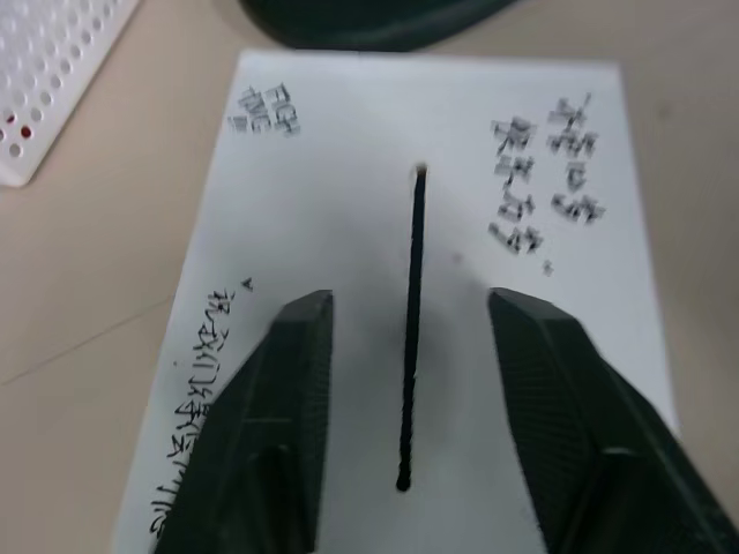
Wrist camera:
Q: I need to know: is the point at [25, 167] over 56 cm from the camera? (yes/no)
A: No
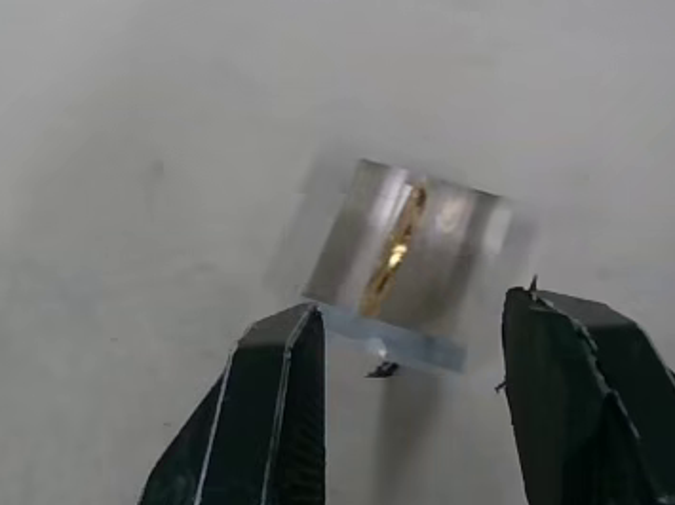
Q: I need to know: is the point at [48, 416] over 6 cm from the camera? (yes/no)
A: Yes
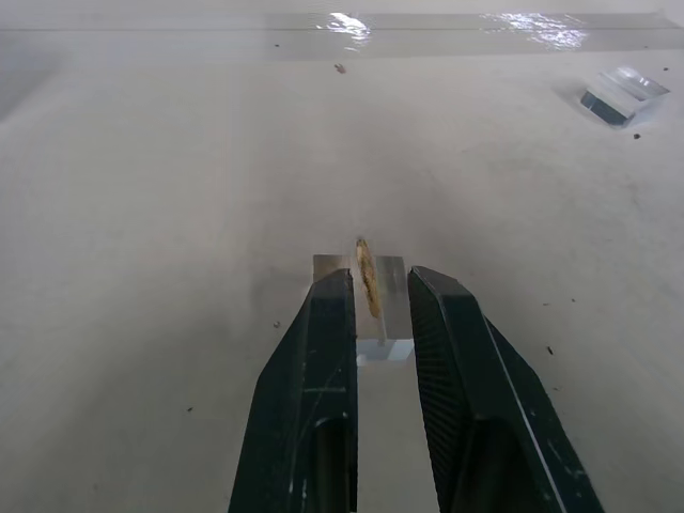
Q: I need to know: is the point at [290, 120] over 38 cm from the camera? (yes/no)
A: No
